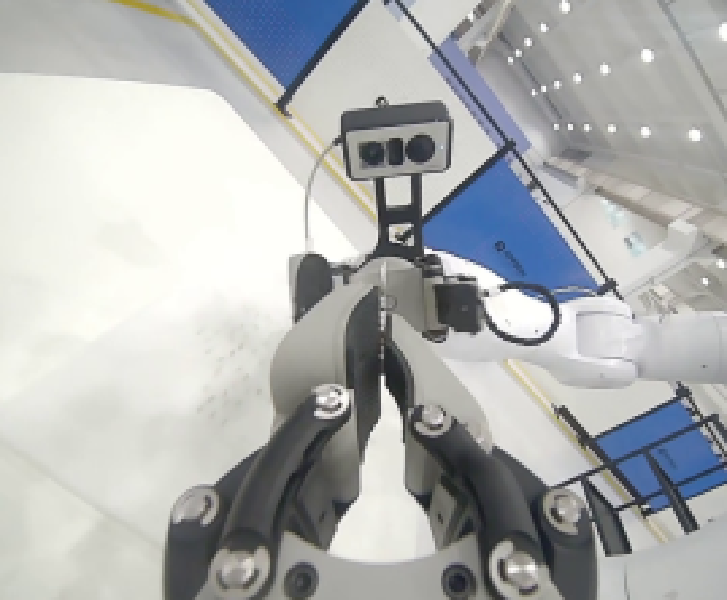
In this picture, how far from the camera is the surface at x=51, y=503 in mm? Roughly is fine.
192
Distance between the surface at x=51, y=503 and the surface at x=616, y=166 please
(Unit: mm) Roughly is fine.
8233
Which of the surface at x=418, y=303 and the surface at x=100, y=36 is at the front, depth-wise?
surface at x=418, y=303
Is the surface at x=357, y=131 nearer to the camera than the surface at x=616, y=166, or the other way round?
surface at x=357, y=131
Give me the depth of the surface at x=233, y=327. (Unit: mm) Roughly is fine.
364
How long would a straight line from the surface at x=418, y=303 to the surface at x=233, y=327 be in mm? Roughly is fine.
213
